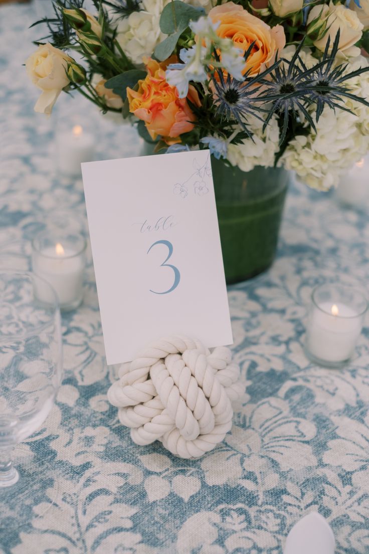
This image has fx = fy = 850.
- Which of the table number card or the clear glass votive holder at pixel [60, 267] is the shorter distance from the camera?
- the table number card
- Can you tell how far the white braided rope is from the camera? A rough figure will do. Say it as you would aloud.
- seventy centimetres
- Estimate the actual length of the clear glass votive holder at pixel [60, 267]. A rough figure will do. Say it as you would aloud.
- eight centimetres
